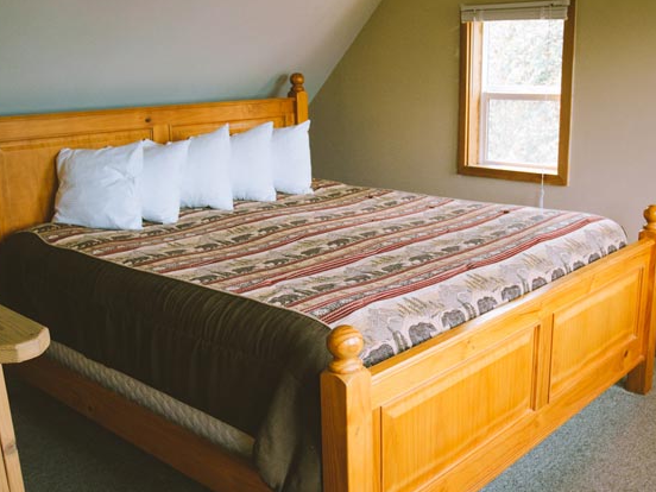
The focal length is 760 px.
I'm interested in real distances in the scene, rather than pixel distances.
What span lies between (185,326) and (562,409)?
1.33 metres

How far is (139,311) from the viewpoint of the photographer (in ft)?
7.92

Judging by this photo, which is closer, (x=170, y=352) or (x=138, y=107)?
(x=170, y=352)

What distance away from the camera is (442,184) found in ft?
14.3

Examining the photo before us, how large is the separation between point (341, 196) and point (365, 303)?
1.79 meters

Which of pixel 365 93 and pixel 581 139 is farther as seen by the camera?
pixel 365 93

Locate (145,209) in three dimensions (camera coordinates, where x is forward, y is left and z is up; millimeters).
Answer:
(3340, 798, 159)

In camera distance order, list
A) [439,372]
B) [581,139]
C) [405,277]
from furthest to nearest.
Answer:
[581,139] → [405,277] → [439,372]

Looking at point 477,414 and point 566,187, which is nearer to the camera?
point 477,414

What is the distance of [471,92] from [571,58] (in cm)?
61

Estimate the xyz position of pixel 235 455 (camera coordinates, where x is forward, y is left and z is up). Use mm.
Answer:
(2103, 254, -578)

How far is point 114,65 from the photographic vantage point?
3.54 meters

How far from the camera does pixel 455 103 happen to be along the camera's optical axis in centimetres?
418

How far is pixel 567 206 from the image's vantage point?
3847mm

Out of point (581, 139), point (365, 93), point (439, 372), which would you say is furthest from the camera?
point (365, 93)

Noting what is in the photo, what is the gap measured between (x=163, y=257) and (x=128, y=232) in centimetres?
52

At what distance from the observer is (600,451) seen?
2754 mm

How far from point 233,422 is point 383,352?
1.55 feet

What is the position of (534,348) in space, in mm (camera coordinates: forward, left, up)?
(2415, -652, -325)

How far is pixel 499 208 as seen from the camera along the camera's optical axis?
3.38 m

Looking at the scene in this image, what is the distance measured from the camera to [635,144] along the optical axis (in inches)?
139

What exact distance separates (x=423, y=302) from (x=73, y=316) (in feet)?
4.21

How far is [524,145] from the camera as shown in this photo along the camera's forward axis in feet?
13.2
